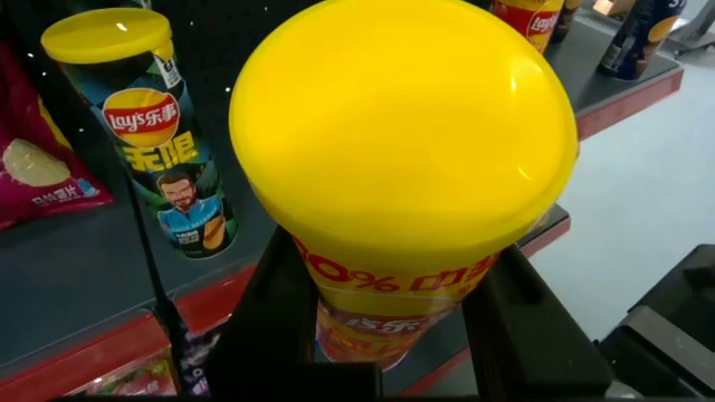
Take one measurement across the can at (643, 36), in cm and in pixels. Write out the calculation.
True span ≈ 6.7 cm
Endpoints: (622, 23), (659, 46)
Span in the image = √((659 − 622)² + (46 − 23)²) = 44 px
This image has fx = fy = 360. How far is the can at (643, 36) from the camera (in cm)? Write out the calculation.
Distance = focal length × true span / span in the image = 360 × 6.7 / 44 = 54.8 cm
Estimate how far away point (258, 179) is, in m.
0.06
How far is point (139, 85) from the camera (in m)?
0.22
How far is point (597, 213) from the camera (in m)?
1.66
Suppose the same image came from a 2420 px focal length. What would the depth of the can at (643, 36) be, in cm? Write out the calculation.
Distance = focal length × true span / span in the image = 2420 × 6.7 / 44 = 368.5 cm
